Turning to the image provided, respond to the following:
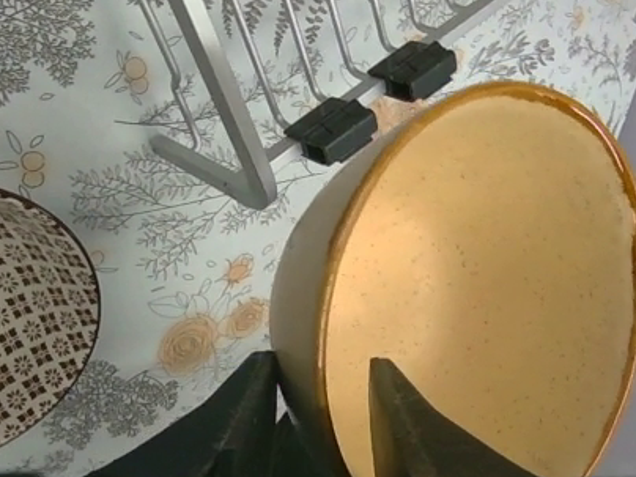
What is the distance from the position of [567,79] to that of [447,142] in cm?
42.5

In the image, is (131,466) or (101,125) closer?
(131,466)

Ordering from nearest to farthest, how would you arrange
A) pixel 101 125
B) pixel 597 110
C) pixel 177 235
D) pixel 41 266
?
pixel 41 266, pixel 101 125, pixel 177 235, pixel 597 110

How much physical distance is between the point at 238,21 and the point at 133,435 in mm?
245

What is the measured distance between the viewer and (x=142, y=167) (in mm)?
306

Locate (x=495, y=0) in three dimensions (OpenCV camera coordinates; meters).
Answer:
(0.089, -0.119, 0.318)

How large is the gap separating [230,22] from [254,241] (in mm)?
124

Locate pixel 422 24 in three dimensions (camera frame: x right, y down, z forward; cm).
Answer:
(6.4, -13.0, 38.7)

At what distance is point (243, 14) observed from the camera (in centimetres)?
30.1

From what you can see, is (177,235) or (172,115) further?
(177,235)

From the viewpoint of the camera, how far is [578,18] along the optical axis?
49.7 centimetres

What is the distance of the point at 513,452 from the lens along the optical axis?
169mm

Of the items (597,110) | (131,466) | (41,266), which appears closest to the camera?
(131,466)

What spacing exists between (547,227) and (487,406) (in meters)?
0.054

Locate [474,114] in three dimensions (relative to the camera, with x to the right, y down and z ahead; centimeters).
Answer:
(3.6, -2.9, 14.5)

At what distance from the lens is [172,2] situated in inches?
7.45

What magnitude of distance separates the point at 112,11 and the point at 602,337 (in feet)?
0.751

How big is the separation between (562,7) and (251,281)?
1.042 feet

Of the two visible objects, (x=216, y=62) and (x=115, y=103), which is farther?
(x=115, y=103)

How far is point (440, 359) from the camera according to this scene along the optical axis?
0.180 m

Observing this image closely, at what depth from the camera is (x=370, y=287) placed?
0.170m

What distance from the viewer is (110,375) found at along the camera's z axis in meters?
0.342

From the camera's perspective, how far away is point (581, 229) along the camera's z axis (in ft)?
0.559
